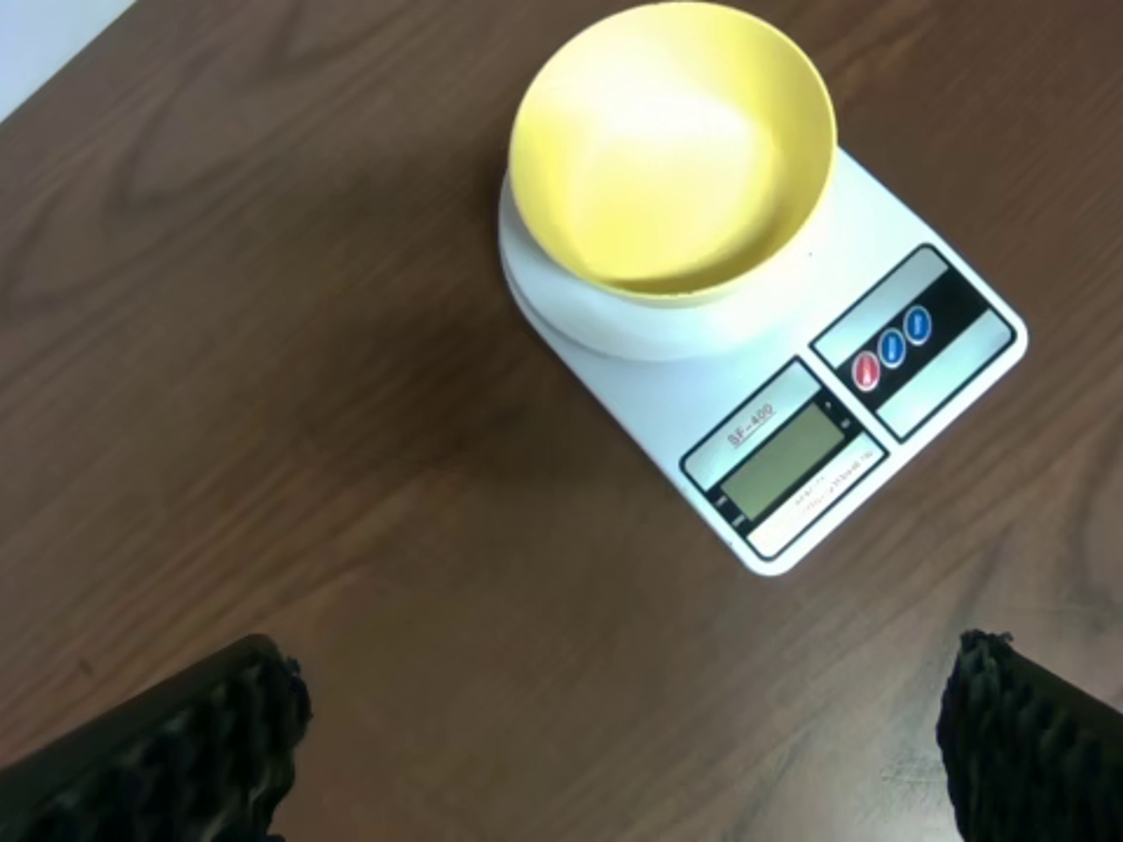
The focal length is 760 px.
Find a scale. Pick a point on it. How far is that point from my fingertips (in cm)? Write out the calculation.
Where the fingertips would meet: at (621, 689), depth ~ 9.5 cm
Scale: at (787, 387), depth ~ 31.4 cm
Forward = object depth - fingertip depth = 31.4 - 9.5 = 21.9 cm
Right of the fingertips ~ 6.6 cm
Down from the fingertips ~ -4.8 cm
Total distance = sqrt(forward**2 + right**2 + down**2) = sqrt(21.9**2 + 6.6**2 + (-4.8)**2) = 23.4 cm
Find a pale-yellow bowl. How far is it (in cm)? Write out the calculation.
Position in the image: (672, 155)
Edges: (567, 46), (772, 251)
Size in pixels = sqrt((772 - 567)**2 + (251 - 46)**2) = 290 px
Real size ~ 11.1 cm
Depth = focal length * real size / size in pixels = 760 * 11.1 / 290 = 29.1 cm
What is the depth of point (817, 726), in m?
0.305
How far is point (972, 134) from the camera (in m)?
0.348
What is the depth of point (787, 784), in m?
0.302
